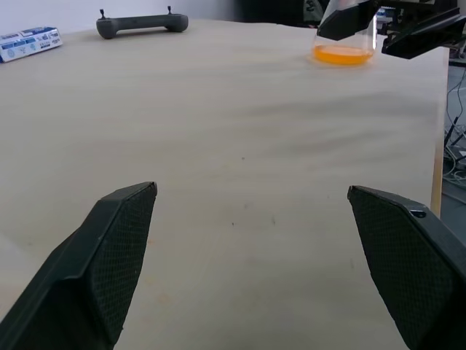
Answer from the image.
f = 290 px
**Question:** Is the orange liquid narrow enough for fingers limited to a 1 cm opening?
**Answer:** No

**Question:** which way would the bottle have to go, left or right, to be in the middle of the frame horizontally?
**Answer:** left

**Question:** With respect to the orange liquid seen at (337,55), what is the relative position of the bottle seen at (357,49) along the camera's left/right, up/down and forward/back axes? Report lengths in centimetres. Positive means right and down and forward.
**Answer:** [2.7, -0.7, -0.5]

